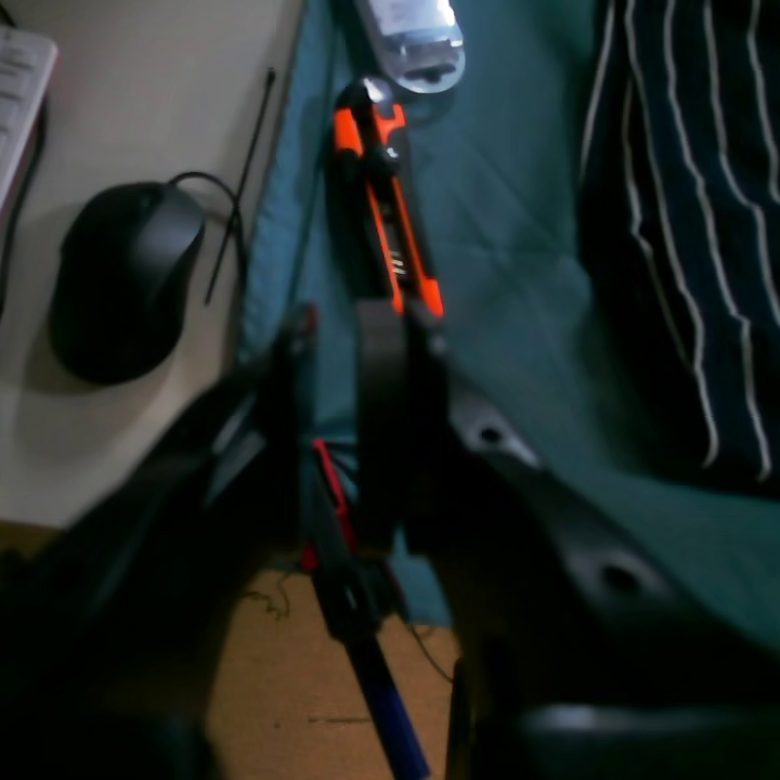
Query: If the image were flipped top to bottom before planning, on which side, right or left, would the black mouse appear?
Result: left
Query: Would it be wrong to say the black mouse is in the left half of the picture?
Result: no
